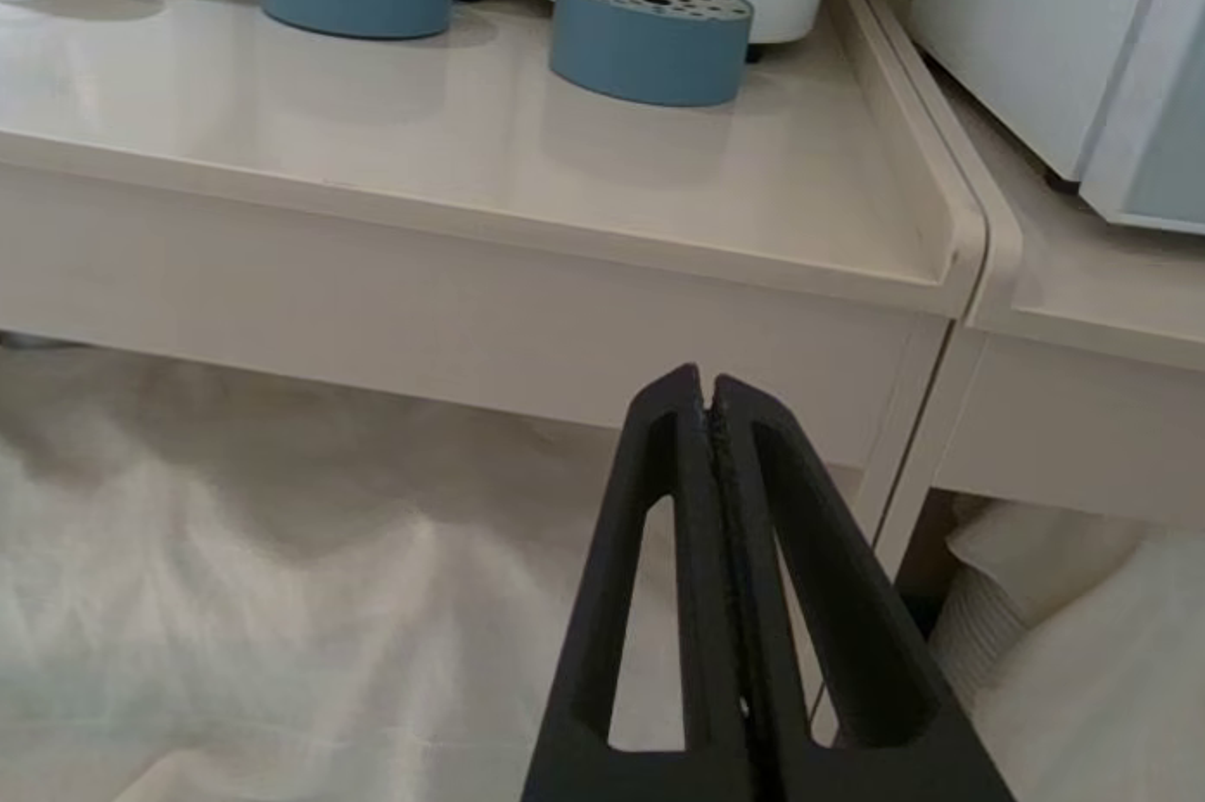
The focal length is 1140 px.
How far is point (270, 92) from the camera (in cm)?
57.4
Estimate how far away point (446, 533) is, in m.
0.745
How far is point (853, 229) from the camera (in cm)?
53.1
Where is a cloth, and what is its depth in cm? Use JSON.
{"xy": [161, 600], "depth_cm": 76.1}
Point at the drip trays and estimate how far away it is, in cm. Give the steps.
Location: (652, 35)
Endpoints: (552, 22), (747, 50)
Span in the image = √((747 - 552)² + (50 - 22)²) = 197 px
True span ≈ 11.3 cm
Distance from the camera = focal length · true span / span in the image = 1140 · 11.3 / 197 = 65.4 cm
